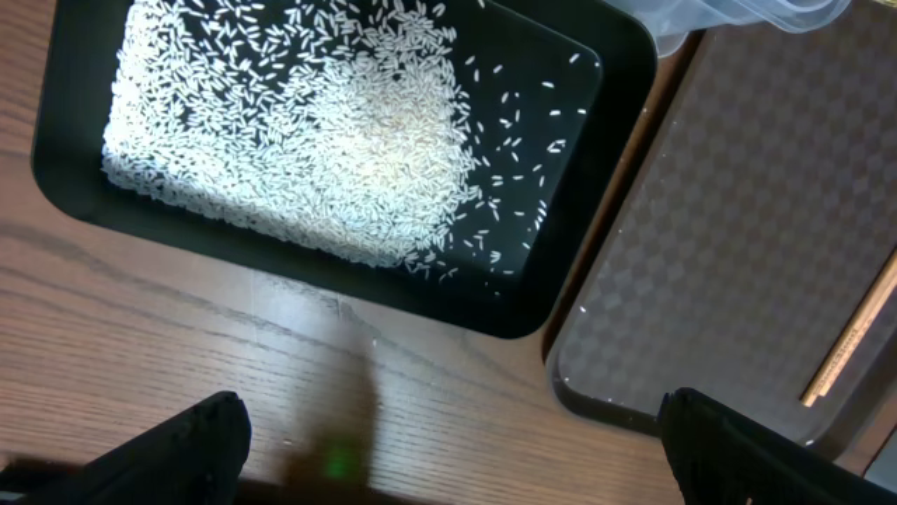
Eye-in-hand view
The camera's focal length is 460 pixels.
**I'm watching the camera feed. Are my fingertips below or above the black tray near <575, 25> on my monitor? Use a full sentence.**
In the picture, the fingertips are below the black tray near <575, 25>.

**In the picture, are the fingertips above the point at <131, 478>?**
Yes.

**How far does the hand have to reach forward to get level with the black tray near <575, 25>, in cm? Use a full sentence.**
In the pointing direction, the distance still to close between the jaws and the black tray near <575, 25> is 21 cm.

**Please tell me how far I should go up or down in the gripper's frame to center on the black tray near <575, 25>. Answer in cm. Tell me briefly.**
Move 7 cm up.

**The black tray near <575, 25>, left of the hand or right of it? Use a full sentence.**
Compared with the jaws, the black tray near <575, 25> is off to the right.

